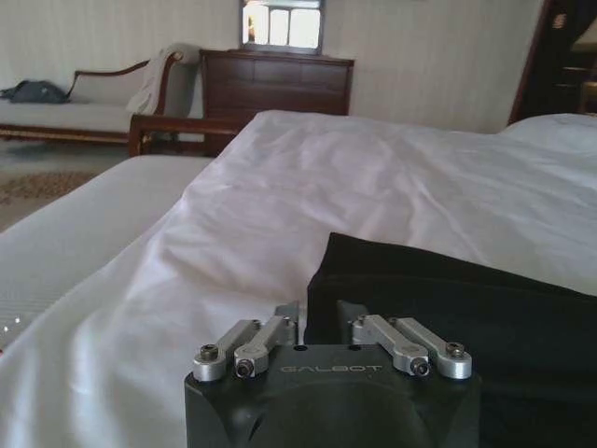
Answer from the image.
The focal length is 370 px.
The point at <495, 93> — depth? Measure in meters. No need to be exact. roughly 3.3 meters
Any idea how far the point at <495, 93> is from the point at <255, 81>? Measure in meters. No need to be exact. roughly 2.2 meters
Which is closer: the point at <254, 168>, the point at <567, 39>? the point at <254, 168>
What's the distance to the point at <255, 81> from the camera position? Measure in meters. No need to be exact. roughly 2.8 meters
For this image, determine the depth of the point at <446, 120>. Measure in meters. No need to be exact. roughly 3.4 meters
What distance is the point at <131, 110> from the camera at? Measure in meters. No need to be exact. roughly 2.8 meters
